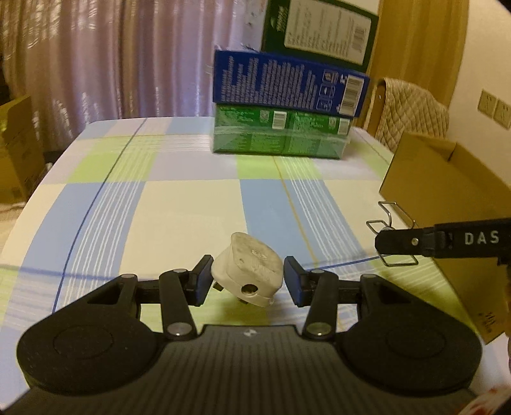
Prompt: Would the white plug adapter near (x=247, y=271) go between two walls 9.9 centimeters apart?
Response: Yes

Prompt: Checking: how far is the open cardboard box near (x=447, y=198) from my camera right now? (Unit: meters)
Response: Roughly 0.244 meters

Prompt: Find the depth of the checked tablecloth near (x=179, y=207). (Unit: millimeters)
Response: Roughly 303 millimeters

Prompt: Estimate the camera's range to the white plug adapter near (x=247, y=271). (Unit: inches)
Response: Roughly 5.1 inches

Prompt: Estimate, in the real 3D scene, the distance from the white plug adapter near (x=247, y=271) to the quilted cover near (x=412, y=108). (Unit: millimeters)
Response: Roughly 772 millimeters

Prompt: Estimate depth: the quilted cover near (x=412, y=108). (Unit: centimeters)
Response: Roughly 59.0 centimeters

